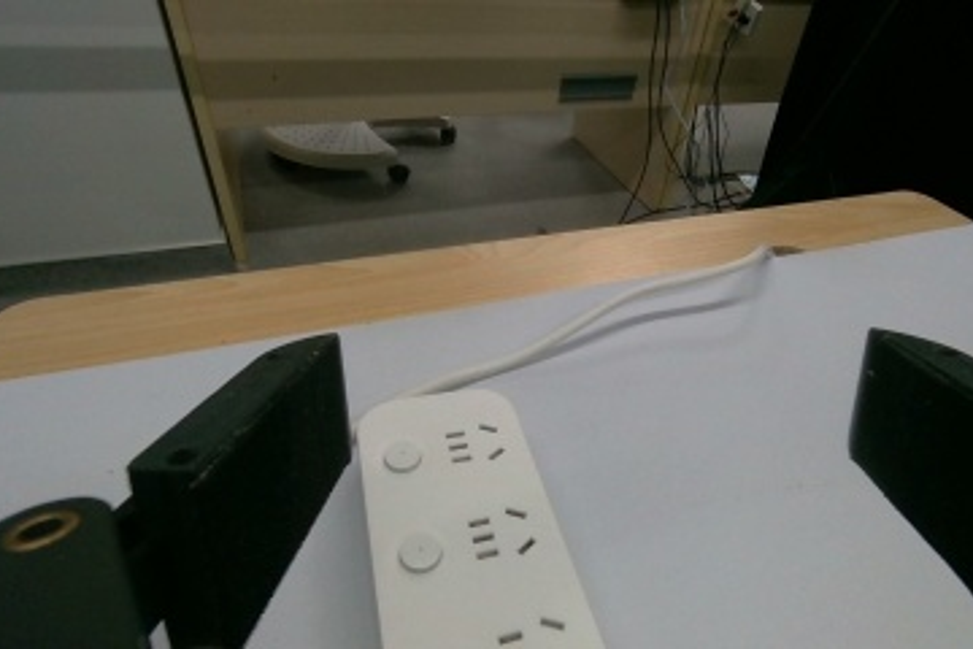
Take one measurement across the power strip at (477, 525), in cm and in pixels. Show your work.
Actual size: about 6.5 cm
Edge pixels: (372, 538), (552, 516)
Size in pixels = sqrt((552 - 372)^2 + (538 - 516)^2) = 181 px
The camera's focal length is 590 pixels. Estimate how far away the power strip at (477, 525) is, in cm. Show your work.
Distance from the camera = focal length * actual size / size in pixels = 590 * 6.5 / 181 = 21.2 cm
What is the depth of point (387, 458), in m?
0.23
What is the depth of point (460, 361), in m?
0.32
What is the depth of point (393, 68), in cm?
127.9
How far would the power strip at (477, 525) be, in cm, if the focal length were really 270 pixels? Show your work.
Distance from the camera = focal length * actual size / size in pixels = 270 * 6.5 / 181 = 9.7 cm
